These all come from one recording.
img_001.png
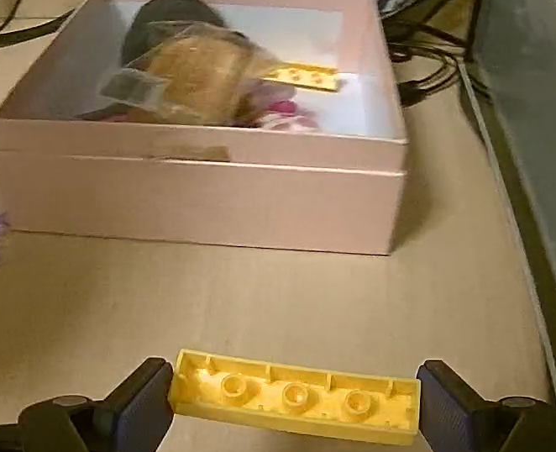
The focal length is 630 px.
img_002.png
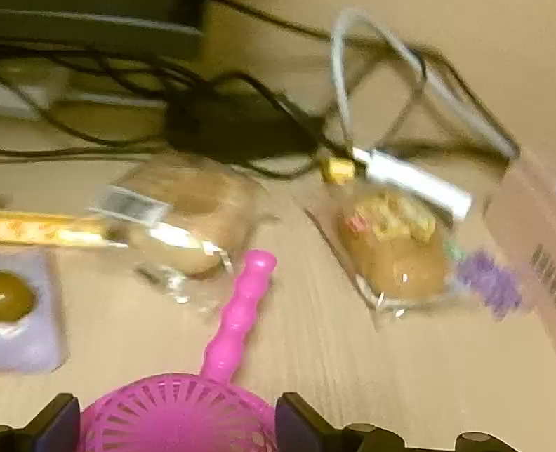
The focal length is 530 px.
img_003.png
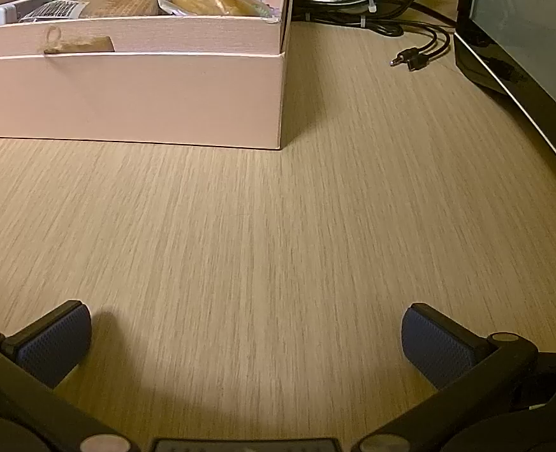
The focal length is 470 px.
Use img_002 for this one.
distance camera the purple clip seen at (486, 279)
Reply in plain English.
Approximately 27.9 cm.
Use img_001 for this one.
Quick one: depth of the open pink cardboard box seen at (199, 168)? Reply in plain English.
Roughly 28.5 cm from the viewpoint.
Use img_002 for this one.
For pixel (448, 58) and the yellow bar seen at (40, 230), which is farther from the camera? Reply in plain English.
Pixel (448, 58) is further away.
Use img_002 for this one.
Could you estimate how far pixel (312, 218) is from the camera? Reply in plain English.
27.9 cm from the camera.
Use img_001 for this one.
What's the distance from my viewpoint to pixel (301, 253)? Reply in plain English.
The camera is 31.5 cm from pixel (301, 253).
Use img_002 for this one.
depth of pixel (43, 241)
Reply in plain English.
Around 20.7 cm.
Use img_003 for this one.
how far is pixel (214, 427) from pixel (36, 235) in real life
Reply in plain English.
About 11.5 cm.
